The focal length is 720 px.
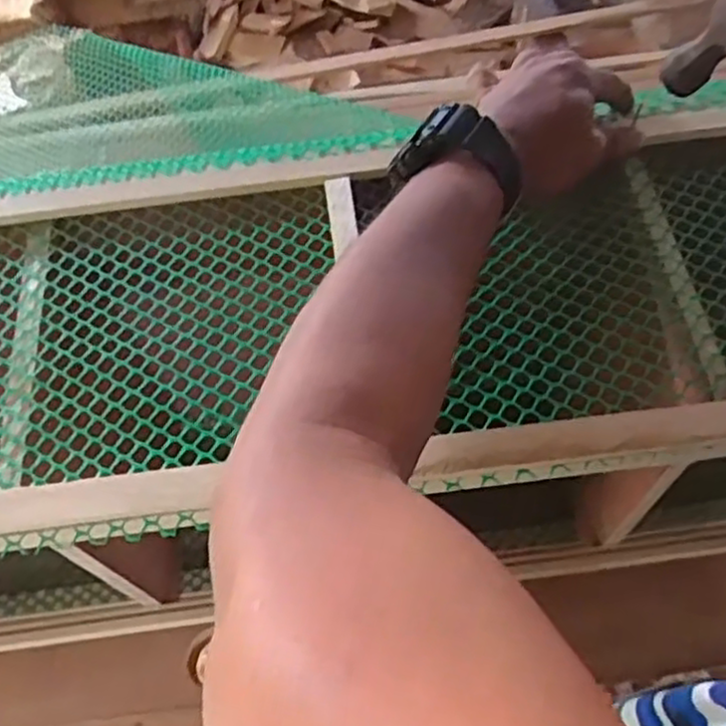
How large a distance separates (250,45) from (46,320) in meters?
1.96

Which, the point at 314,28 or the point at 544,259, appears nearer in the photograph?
the point at 544,259

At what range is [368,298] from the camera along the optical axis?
1.048 ft

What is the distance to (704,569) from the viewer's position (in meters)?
0.68

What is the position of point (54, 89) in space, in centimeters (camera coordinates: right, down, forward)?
(-86.2, -76.3, 204.9)

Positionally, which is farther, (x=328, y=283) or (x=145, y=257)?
(x=145, y=257)

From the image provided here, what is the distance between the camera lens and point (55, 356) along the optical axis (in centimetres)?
45.2

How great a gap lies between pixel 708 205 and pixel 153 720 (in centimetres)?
64.0

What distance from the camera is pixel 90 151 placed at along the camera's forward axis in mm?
1029

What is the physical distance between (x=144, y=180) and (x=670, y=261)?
364 millimetres

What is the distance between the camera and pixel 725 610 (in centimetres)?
68.2

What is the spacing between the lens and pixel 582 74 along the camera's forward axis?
1.518ft

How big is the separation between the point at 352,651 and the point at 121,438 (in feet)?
0.93

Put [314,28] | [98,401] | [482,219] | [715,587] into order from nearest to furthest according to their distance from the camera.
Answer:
[482,219]
[98,401]
[715,587]
[314,28]

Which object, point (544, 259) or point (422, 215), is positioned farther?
point (544, 259)

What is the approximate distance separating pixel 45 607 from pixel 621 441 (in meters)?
0.61

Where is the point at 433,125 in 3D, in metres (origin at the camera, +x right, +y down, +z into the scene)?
(0.040, -0.135, 0.418)

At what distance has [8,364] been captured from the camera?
1.483ft

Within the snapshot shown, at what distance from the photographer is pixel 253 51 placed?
86.33 inches

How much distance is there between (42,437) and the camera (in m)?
0.43

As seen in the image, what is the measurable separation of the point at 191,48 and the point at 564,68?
1992 millimetres

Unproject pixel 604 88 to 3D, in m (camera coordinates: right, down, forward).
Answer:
(0.163, -0.185, 0.494)

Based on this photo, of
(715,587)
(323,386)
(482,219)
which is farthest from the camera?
(715,587)
